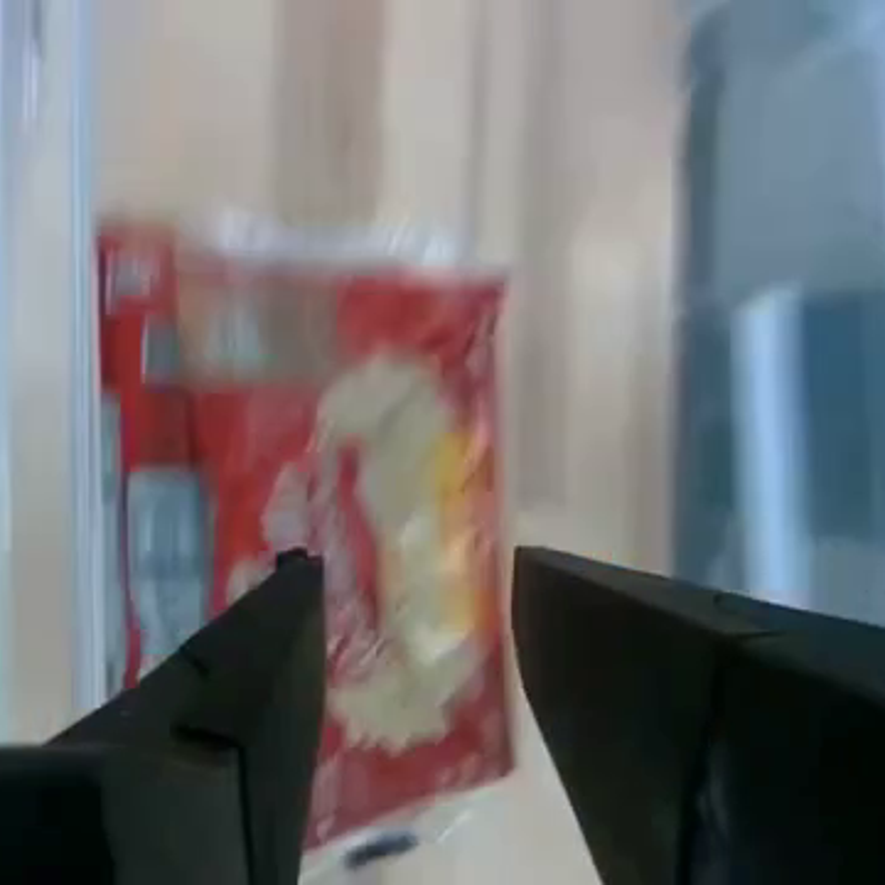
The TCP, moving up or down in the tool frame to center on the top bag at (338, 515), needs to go 6.2 centimetres down.
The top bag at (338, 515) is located 17.3 centimetres from the end effector's fingertips.
